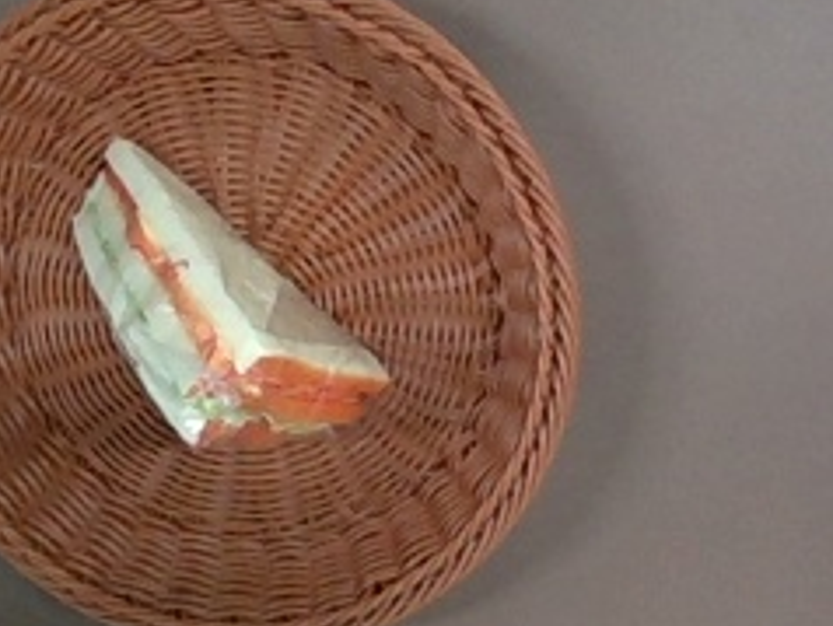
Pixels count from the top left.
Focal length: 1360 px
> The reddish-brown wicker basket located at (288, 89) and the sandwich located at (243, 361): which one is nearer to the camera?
sandwich
